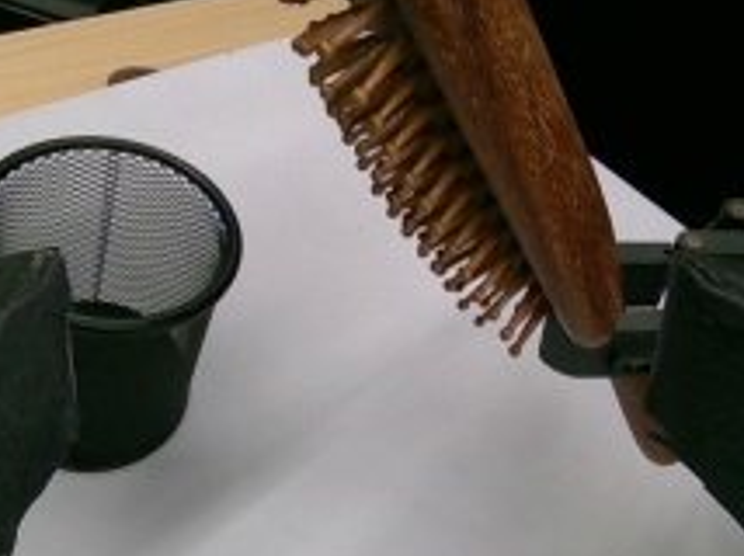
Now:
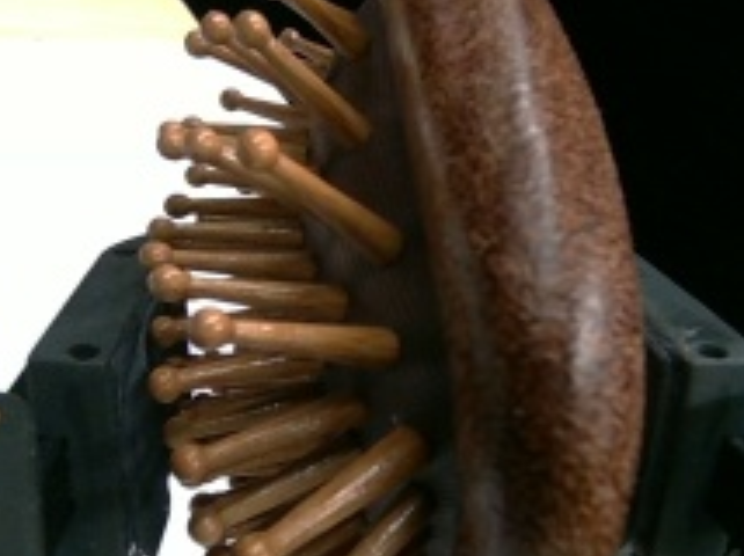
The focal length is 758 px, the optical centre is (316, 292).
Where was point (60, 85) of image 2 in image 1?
[252, 80]
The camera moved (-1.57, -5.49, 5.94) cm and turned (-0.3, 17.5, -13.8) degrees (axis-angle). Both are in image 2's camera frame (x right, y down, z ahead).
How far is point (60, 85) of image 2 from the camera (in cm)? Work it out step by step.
Match in image 1: (252, 80)
Lens distortion: small
Without the rotation = (252, 80) rotated by (0.3, -17.5, 13.8) degrees = (66, 23)
Disparity in y = 23 - 85 = -62 px
Pixels from centre = 23 - 292 = -269 px
Depth = (focal length * move down - pixels from centre * move ahead) / disparity = (758 * (-5.49) - (-269) * 5.94) / (-62) = (-4161.42 - (-1597.86)) / (-62) = -2563.56 / (-62) = 41.3 cm
